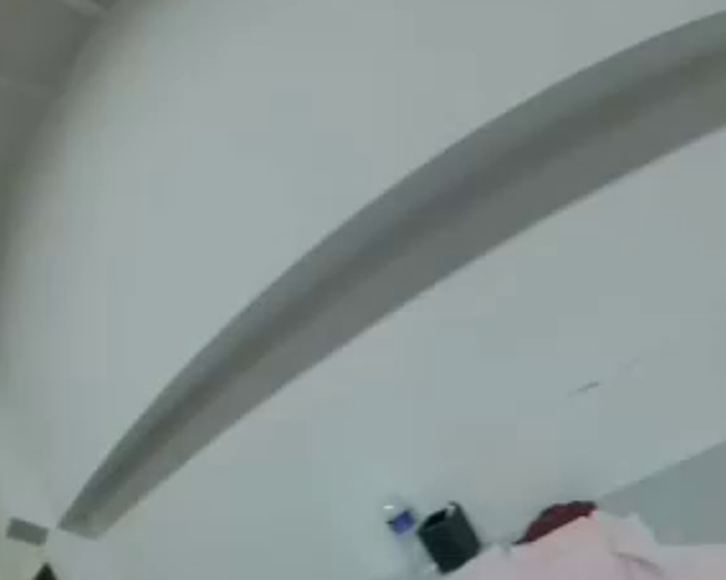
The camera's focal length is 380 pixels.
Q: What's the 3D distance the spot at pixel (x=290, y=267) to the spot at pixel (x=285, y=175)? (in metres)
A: Around 0.192 m
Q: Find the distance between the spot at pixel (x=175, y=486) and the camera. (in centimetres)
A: Around 119.6 cm
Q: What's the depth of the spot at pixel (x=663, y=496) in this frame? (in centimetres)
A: Around 46.7 cm
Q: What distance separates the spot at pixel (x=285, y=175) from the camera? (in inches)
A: Around 32.8 in
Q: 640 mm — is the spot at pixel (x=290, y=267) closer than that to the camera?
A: No
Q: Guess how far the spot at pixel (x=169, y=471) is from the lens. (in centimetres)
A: Around 120.8 cm
